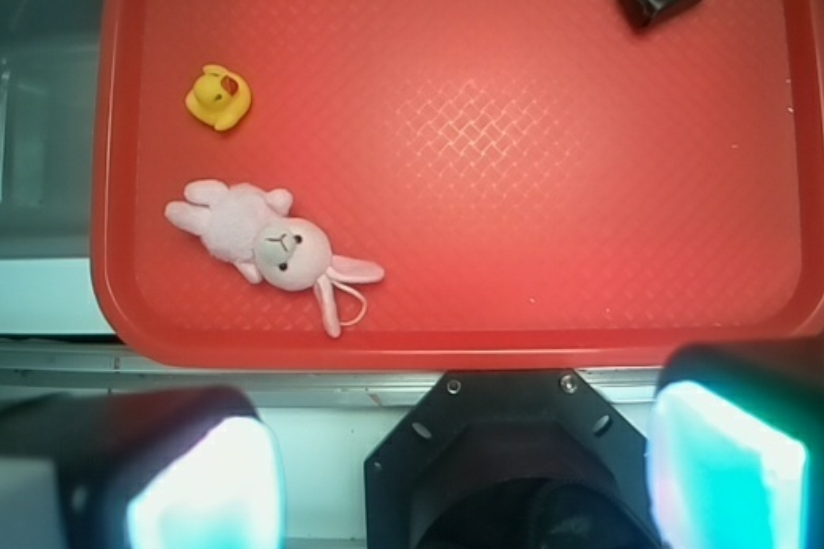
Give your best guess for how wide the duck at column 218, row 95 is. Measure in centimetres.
~3cm
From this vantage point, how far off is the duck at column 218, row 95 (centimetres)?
~27cm
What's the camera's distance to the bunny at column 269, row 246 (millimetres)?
~251mm
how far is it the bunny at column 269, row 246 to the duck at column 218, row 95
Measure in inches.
~3in
